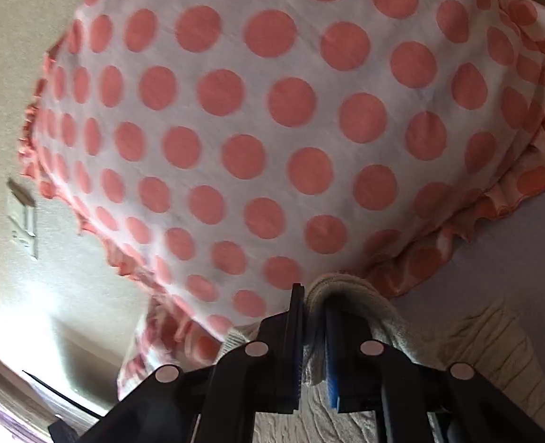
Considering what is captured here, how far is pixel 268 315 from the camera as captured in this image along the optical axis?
230mm

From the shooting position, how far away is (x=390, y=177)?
0.162 m

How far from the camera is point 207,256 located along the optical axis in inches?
8.52

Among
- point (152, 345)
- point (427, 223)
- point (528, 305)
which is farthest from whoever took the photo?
point (152, 345)

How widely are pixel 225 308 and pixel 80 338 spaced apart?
71.5 centimetres

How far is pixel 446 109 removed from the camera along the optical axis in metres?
0.138

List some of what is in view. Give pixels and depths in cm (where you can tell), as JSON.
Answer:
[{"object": "wall switch", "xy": [24, 226]}, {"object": "pink polka-dot frilled pillow", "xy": [286, 100], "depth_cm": 15.4}]

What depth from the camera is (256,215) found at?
191 mm

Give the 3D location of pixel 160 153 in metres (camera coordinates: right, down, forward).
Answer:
(-0.075, -0.044, 0.182)

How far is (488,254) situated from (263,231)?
15.3cm

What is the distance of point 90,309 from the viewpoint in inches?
21.35

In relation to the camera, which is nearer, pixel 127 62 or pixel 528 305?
pixel 528 305

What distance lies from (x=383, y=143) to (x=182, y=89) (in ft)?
0.403

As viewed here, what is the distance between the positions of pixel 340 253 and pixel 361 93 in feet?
0.339

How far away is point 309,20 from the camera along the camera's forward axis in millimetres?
129

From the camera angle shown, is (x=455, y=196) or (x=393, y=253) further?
(x=393, y=253)

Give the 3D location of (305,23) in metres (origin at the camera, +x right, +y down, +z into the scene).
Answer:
(0.014, -0.106, 0.130)

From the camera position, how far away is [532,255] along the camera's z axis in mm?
119
